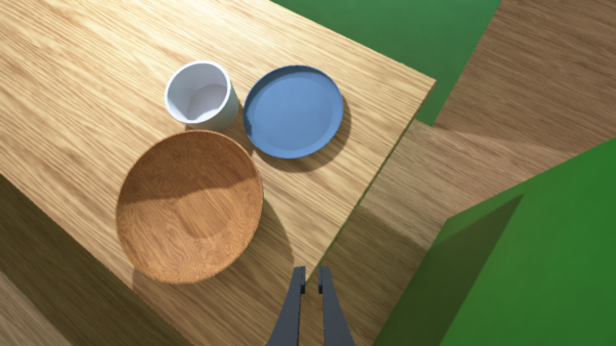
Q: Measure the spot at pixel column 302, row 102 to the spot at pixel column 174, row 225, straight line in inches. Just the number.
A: 10.7
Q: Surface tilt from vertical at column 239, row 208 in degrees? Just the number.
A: 65
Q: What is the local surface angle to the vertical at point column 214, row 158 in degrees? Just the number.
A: 58
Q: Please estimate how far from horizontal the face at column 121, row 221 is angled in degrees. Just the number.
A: 75
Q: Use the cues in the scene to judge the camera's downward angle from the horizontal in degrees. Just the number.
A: 73
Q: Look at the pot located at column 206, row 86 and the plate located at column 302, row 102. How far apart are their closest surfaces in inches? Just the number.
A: 0.5
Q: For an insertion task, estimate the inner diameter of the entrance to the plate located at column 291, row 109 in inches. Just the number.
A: 6.1
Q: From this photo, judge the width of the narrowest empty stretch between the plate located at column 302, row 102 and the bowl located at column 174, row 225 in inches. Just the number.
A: 1.2
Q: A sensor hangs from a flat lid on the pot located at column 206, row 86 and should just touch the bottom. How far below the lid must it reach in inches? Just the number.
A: 2.0
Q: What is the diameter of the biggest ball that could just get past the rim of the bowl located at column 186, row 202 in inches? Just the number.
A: 8.1
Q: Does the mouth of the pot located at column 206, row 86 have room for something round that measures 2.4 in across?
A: yes
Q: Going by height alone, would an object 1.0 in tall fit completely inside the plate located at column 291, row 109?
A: no
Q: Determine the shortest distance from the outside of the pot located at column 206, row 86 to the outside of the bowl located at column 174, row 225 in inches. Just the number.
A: 0.5
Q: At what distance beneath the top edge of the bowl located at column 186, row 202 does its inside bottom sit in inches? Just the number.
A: 2.1
